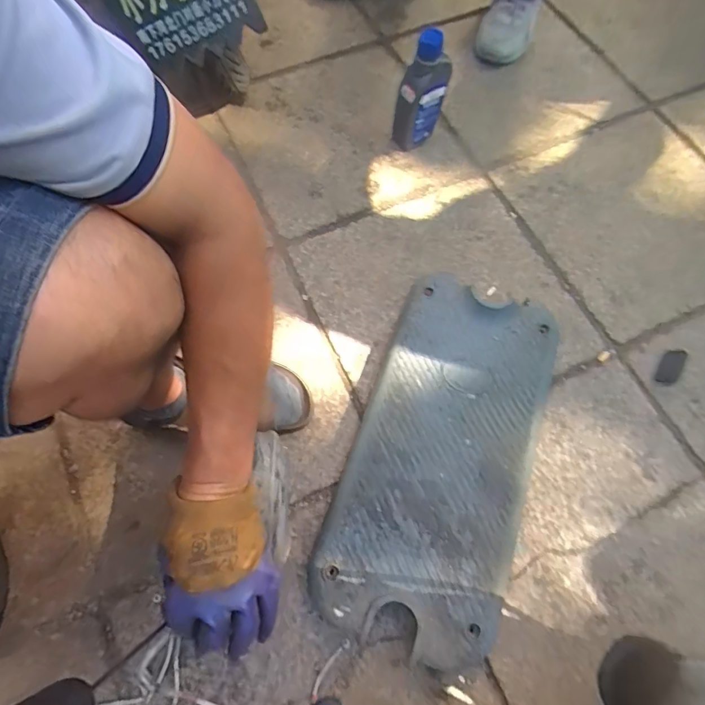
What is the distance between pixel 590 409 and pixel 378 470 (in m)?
0.34

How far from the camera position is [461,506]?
0.59 metres

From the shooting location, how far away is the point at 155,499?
0.60 metres

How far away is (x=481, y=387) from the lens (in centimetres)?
65.8

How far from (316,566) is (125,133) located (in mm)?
515

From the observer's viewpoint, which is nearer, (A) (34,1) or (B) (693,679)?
(A) (34,1)

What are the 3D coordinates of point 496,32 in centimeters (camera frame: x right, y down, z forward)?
(32.8, -72.8, 102.7)

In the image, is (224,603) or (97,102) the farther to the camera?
(224,603)

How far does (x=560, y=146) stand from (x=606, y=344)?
1.442 ft

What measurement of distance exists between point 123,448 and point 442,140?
0.78m

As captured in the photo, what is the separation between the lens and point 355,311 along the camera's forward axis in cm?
73.9

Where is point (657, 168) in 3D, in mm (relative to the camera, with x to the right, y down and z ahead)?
(579, -349, 856)

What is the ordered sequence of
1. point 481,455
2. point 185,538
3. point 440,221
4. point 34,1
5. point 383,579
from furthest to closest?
point 440,221 → point 481,455 → point 383,579 → point 185,538 → point 34,1

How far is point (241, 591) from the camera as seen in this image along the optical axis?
384 mm

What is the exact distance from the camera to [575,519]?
2.051 ft

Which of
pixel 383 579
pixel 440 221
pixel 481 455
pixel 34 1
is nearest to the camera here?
pixel 34 1

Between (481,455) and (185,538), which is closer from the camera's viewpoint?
(185,538)

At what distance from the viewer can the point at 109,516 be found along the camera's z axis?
610mm

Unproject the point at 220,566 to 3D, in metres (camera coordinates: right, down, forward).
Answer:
(-0.109, 0.177, 0.373)

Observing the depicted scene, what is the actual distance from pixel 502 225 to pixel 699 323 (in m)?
0.36

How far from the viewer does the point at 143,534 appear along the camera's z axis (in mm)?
604

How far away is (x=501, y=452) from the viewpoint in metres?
0.62

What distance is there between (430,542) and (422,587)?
53 mm
